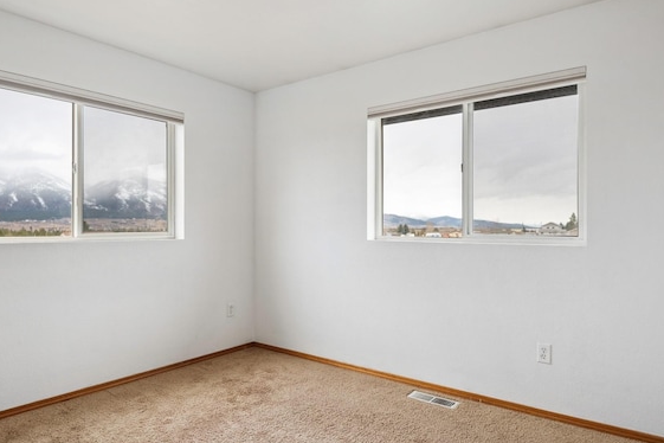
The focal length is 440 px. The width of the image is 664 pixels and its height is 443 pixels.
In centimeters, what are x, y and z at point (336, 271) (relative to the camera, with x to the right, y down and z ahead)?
(4, 43, 375)

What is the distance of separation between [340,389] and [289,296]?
1.13m

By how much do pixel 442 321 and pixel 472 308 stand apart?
253mm

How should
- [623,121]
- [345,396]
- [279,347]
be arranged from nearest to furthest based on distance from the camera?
[623,121], [345,396], [279,347]

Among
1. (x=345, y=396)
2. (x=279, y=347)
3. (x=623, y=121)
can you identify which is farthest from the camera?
(x=279, y=347)

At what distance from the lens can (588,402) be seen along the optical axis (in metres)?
2.60

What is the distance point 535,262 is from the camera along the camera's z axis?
2.80m

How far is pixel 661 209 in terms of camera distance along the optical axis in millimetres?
2426

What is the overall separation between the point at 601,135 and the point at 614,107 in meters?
0.17

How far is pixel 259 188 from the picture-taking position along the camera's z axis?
4.31 metres

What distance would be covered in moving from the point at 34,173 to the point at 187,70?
4.87 feet

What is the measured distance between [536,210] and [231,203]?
8.57 ft

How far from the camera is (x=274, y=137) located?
13.8ft

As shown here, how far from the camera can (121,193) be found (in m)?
3.42

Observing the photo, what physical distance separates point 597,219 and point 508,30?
4.42ft

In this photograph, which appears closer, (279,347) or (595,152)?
(595,152)

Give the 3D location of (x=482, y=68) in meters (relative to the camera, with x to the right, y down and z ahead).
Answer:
(1.03, -1.05, 3.03)

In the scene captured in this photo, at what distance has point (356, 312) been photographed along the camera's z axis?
3.61 m

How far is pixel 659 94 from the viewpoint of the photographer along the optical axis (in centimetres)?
244

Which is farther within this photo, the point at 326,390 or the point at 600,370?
the point at 326,390

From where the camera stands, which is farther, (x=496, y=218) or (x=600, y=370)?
(x=496, y=218)

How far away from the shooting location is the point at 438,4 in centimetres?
264

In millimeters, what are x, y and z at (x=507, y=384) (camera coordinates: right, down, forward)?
(1151, 1072, 2880)
